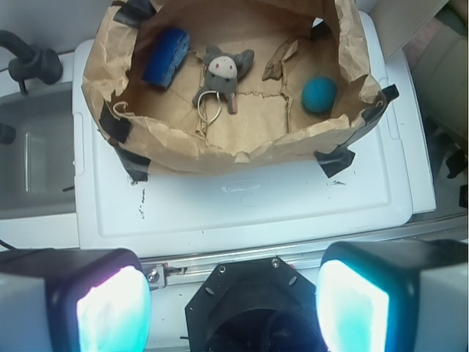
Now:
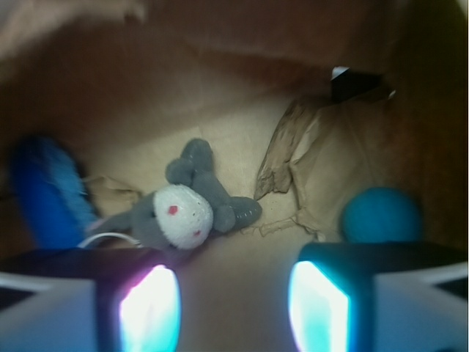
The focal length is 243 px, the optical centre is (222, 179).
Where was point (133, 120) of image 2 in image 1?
[211, 31]
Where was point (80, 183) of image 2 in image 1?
[184, 52]
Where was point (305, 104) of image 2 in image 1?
[296, 38]
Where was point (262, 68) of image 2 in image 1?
[277, 16]
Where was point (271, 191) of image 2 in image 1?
[271, 77]
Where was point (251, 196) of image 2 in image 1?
[261, 77]
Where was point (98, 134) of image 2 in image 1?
[192, 34]
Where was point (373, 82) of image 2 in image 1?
[328, 30]
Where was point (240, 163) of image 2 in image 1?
[258, 62]
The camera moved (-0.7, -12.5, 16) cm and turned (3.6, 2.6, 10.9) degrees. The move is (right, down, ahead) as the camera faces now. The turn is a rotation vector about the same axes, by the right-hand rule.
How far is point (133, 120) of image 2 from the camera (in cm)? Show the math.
In image 1: (211, 31)
Lens distortion: too large to triangulate
Depth ≈ 14.9 cm
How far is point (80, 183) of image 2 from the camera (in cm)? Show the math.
In image 1: (184, 52)
Lens distortion: small
Corrected for the turn = (184, 52) rotated by (-3.6, -2.6, -10.9) degrees = (152, 80)
Parallax in y = 80 − 183 = -103 px
Pixels from centre = 80 − 179 = -99 px
Depth = (focal length × move down − pixels from centre × move ahead) ÷ parallax = (243 × (-12.5) − (-99) × 16) ÷ (-103) = (-3037.5 − (-1584)) ÷ (-103) = -1453.5 ÷ (-103) = 14.1 cm
